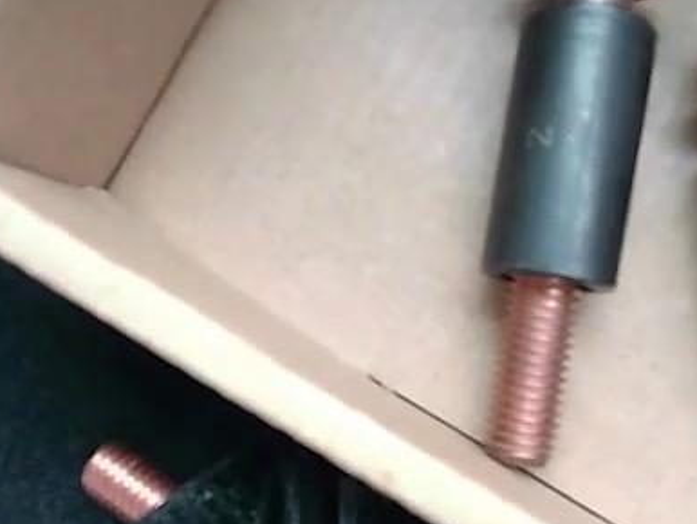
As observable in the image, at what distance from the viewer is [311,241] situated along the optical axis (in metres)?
0.13

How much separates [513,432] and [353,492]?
24 millimetres

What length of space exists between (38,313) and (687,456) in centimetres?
10.4

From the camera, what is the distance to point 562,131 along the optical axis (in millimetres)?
110

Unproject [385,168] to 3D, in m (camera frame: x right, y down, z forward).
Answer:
(0.006, -0.014, 0.128)

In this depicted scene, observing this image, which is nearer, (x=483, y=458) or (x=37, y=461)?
(x=483, y=458)

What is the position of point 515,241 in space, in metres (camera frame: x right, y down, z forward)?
(0.022, -0.003, 0.111)

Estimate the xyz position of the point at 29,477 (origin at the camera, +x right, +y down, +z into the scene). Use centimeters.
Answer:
(-5.2, 3.5, 13.1)

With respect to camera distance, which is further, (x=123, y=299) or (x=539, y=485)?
(x=539, y=485)

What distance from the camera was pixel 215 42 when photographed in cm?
13.4

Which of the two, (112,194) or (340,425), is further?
(112,194)

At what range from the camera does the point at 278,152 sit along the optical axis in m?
0.13

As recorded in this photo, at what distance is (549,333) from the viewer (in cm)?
11.2

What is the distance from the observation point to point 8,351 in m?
0.13

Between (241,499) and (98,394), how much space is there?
0.04 meters

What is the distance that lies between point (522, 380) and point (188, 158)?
63mm

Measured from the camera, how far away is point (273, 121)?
0.13 meters

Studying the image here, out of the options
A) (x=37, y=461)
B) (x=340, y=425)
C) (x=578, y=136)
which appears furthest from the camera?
(x=37, y=461)

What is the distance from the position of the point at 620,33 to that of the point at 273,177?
0.05m

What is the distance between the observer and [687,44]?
127 millimetres

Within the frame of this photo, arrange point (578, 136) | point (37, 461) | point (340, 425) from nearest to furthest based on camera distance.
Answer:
point (340, 425) → point (578, 136) → point (37, 461)

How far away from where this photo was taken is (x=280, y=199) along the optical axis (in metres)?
0.13
